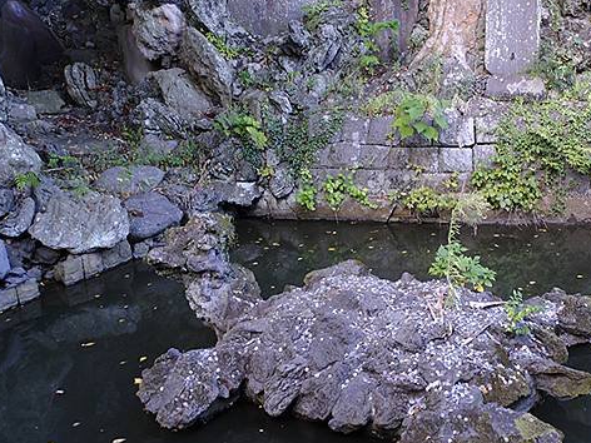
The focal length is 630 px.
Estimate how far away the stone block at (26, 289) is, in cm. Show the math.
Opposite edges: (17, 295), (39, 284)
Actual size: about 27.0 cm
Apparent size = sqrt((39 - 17)^2 + (295 - 284)^2) = 25 px
Distance from the camera = focal length * actual size / apparent size = 630 * 27.0 / 25 = 680.4 cm
